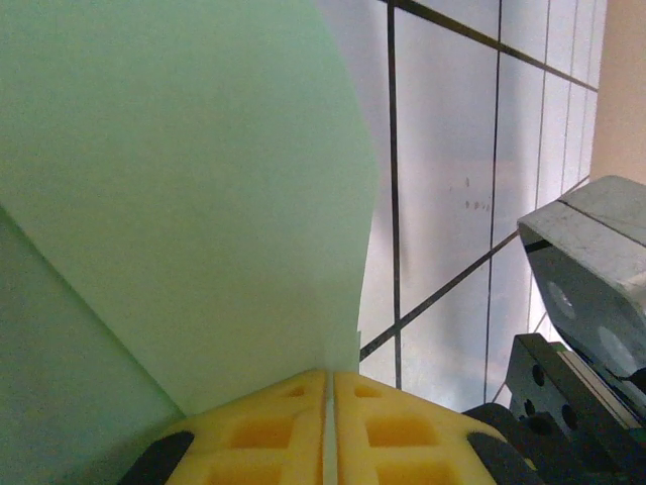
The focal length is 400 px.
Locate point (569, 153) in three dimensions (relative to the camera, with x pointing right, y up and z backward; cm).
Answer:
(23.0, 8.5, -36.7)

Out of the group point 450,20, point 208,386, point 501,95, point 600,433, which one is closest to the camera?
point 208,386

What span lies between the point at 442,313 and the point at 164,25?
14.3 centimetres

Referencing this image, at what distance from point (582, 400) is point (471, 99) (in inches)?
4.64

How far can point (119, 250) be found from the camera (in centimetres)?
6.1

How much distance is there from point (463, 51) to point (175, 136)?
131 mm

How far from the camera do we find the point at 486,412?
0.119 metres

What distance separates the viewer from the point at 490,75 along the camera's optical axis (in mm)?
179

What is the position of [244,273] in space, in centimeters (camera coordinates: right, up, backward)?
(-1.5, -0.6, -8.0)

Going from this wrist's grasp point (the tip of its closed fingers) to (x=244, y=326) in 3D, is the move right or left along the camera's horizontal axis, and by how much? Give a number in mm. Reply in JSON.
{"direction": "left", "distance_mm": 17}

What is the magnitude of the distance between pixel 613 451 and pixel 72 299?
12.7 cm

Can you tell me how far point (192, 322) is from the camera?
7.2cm

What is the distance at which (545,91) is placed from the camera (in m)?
0.266

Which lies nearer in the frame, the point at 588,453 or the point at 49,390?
the point at 49,390

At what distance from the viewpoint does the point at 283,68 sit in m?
0.082

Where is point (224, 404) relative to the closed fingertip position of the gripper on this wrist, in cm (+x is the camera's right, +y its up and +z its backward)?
(-2.0, 0.4, 1.8)

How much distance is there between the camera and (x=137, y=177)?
0.202 feet

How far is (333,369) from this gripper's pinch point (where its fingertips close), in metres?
0.011

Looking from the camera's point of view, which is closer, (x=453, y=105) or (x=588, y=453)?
(x=588, y=453)

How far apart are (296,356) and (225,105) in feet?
0.186

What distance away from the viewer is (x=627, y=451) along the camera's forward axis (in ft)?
0.332

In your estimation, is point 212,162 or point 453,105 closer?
point 212,162

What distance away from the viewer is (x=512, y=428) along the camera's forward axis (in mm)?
114

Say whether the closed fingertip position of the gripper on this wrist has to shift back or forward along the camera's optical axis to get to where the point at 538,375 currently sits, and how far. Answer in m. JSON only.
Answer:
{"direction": "forward", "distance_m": 0.039}

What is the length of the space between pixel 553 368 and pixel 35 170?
0.143m

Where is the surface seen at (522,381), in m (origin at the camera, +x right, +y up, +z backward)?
(0.070, -0.048, -0.139)

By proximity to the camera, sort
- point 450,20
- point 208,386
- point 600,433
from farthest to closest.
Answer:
point 450,20, point 600,433, point 208,386
